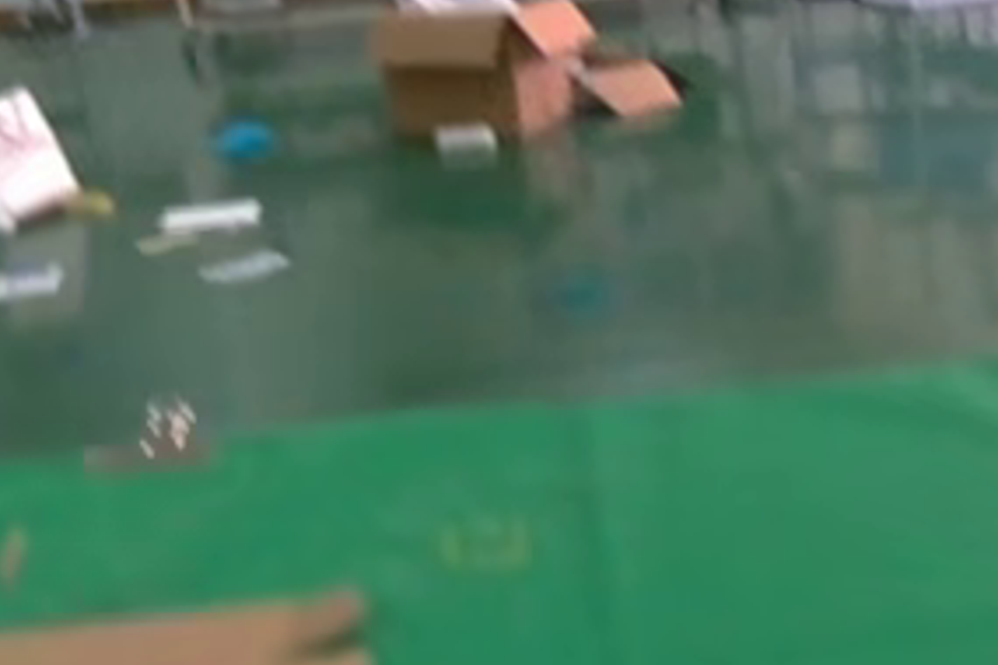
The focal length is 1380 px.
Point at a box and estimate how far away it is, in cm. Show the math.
Pixel: (460, 71)
Endpoints: (387, 83), (575, 62)
Size in the image = √((575 - 387)² + (83 - 62)²) = 189 px
Real size ≈ 62.1 cm
Distance from the camera = focal length · real size / size in the image = 1380 · 62.1 / 189 = 453.4 cm
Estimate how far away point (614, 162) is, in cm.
421.9
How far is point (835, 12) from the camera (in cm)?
620.8
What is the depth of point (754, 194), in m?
3.884
